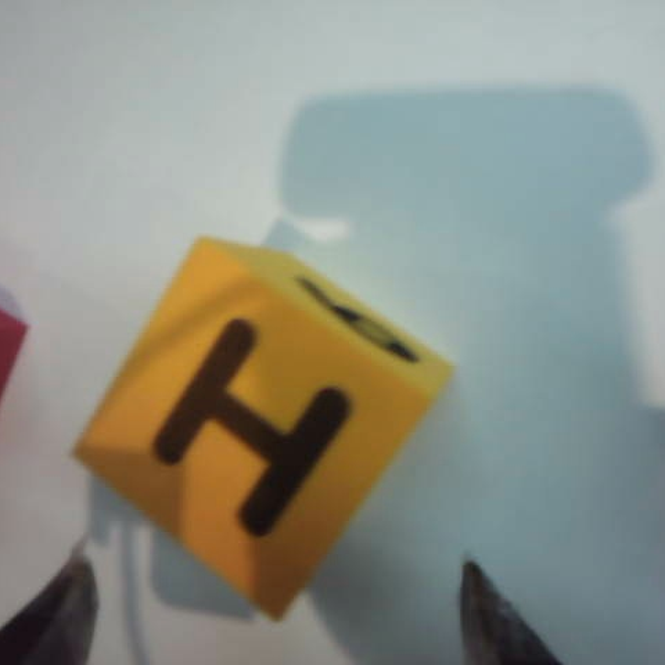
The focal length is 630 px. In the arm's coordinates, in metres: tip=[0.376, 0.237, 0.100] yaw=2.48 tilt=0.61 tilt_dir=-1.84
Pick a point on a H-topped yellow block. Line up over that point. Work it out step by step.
H-topped yellow block: pixel (265, 449)
Spot straight below the gripper: (288, 562)
Error right in the picture ≈ -0.004 m
Error up in the picture ≈ 0.018 m
Picture right, in the arm's axes = (cos(yaw), sin(yaw)) = (cos(2.48), sin(2.48)) = (-0.789, 0.614)
Picture up, in the arm's axes = (-sin(yaw), cos(yaw)) = (-0.614, -0.789)
Move = error right · picture right + error up · picture up = -0.004 · (-0.789, 0.614) + 0.018 · (-0.614, -0.789) = (-0.008, -0.017) m
Goal = tip + move = (0.376, 0.237) + (-0.008, -0.017) = (0.368, 0.220) m
Distance to move = √((-0.008)² + (-0.017)²) = 0.019 m
Lined up already (within 0.02 m)? 0.019 < 0.02, so yes
